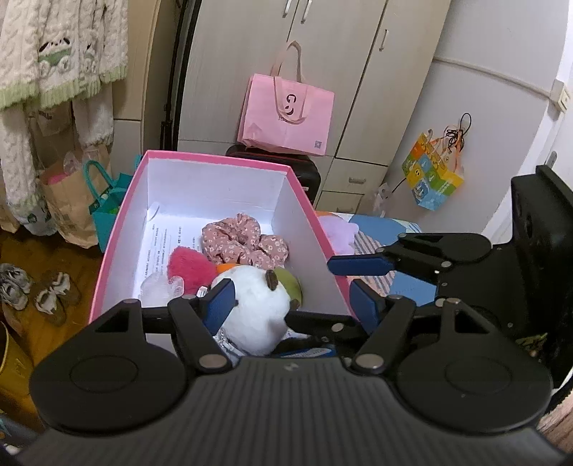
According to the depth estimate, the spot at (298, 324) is 16.8 cm from the camera.
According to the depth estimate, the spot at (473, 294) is 12.6 cm from the camera.
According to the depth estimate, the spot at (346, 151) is 119.9 cm from the camera.
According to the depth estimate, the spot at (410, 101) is 109.4 cm from the camera.
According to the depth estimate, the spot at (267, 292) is 22.0 cm from the camera.
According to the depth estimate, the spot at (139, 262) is 29.6 cm from the camera.
